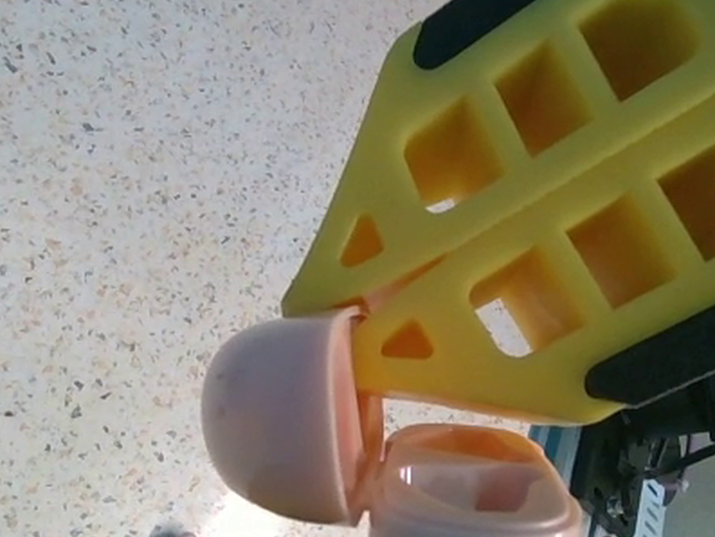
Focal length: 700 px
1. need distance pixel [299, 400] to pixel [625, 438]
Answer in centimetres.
About 45.5 cm.
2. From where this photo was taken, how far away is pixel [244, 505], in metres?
I'd estimate 0.285 m.
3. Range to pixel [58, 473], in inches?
Estimated at 9.6 in.
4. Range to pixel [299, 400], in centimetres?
7.6 cm.
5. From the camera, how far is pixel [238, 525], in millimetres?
Approximately 280 mm.
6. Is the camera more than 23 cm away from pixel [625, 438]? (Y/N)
Y.
